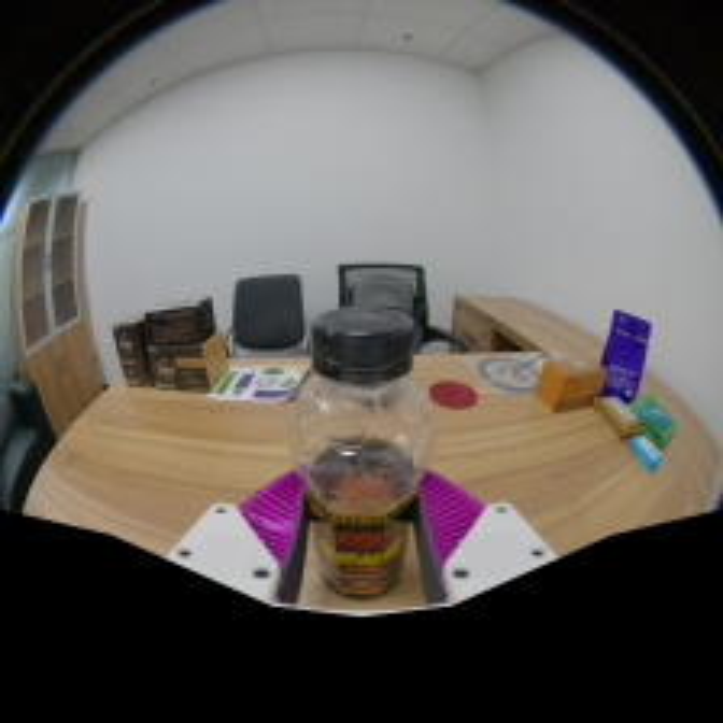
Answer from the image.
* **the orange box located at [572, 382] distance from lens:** 39.8 centimetres
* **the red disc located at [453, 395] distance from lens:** 48.7 centimetres
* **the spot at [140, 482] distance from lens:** 25.4 centimetres
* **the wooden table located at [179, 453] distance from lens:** 32.1 centimetres
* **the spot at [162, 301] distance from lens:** 155.2 centimetres
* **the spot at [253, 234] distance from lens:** 147.8 centimetres
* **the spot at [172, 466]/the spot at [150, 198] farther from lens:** The spot at [150, 198]
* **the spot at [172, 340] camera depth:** 44.0 centimetres
